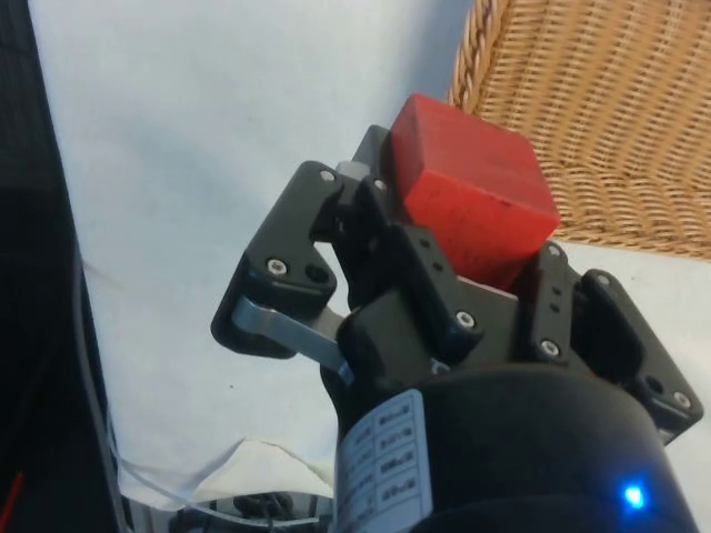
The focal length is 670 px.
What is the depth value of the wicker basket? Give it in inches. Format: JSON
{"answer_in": 17.5}
